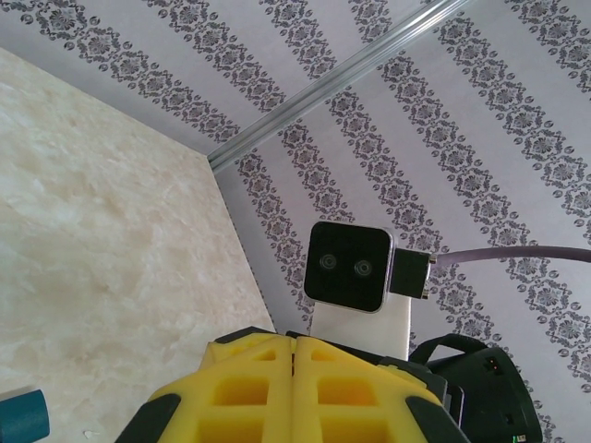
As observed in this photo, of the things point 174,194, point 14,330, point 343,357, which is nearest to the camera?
point 343,357

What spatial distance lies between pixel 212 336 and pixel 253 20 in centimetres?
53.5

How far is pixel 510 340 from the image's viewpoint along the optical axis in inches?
25.20

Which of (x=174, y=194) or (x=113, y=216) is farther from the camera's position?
(x=174, y=194)

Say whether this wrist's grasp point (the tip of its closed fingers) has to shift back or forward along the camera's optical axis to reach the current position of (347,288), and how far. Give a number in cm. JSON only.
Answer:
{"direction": "forward", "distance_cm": 8.5}

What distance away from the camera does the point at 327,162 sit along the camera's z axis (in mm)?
826

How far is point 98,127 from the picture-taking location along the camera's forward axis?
0.566 metres

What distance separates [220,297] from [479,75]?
26.10 inches

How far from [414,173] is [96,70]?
24.04 inches

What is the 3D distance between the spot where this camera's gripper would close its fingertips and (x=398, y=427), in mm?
41

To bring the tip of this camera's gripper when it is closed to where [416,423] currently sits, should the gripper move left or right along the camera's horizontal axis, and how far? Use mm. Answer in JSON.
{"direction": "right", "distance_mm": 19}

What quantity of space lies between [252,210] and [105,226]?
0.437 metres

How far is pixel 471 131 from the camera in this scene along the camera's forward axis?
0.713 meters

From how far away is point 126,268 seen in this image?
470 millimetres

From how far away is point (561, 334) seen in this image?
613mm

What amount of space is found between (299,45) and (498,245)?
0.542 m

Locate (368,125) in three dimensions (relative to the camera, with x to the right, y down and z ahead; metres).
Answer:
(0.175, -0.217, 0.798)

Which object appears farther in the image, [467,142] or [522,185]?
[467,142]

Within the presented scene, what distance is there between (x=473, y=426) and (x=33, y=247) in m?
0.413

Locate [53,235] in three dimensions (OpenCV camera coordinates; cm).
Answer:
(-26.0, 1.2, 39.7)

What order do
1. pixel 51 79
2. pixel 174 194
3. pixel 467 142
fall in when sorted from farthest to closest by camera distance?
1. pixel 467 142
2. pixel 174 194
3. pixel 51 79

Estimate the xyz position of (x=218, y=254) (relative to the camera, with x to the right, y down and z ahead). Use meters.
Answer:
(-0.135, 0.057, 0.693)

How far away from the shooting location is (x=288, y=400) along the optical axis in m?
0.063

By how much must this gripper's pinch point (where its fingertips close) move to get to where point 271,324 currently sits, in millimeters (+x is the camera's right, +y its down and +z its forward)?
(-36, 170, 649)

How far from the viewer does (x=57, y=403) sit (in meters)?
0.316

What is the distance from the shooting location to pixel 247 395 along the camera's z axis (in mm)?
73

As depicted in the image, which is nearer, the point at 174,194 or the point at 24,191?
the point at 24,191
